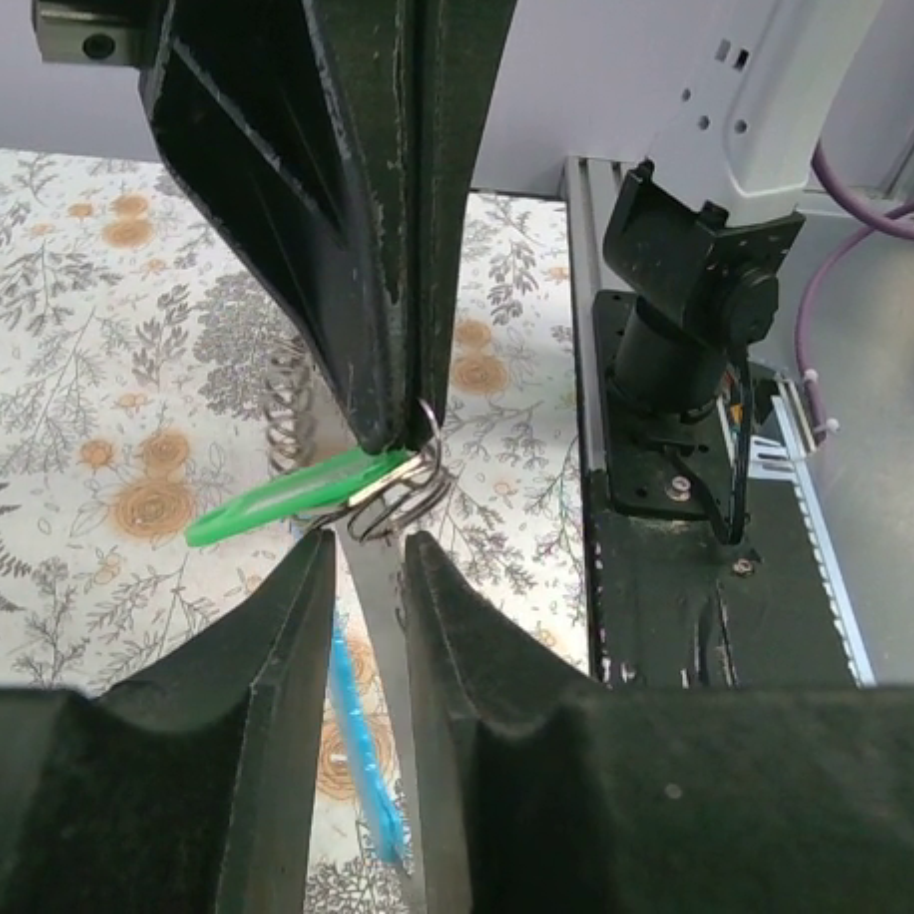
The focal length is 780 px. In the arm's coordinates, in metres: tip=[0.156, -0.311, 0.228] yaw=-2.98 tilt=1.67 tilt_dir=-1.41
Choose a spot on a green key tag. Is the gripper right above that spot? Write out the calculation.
Green key tag: pixel (284, 501)
Going straight down, the gripper lands at: (364, 542)
Error right in the picture ≈ -0.014 m
Error up in the picture ≈ -0.001 m
Picture right, in the arm's axes = (cos(yaw), sin(yaw)) = (cos(-2.98), sin(-2.98)) = (-0.987, -0.161)
Picture up, in the arm's axes = (-sin(yaw), cos(yaw)) = (0.161, -0.987)
Move = error right * picture right + error up * picture up = -0.014 * (-0.987, -0.161) + (-0.001) * (0.161, -0.987) = (0.014, 0.003) m
Target = tip + move = (0.156, -0.311) + (0.014, 0.003) = (0.170, -0.308) m
Distance to move = sqrt(0.014^2 + 0.003^2) = 0.014 m
Lined up (within 0.02 m)? 0.014 < 0.02, so yes
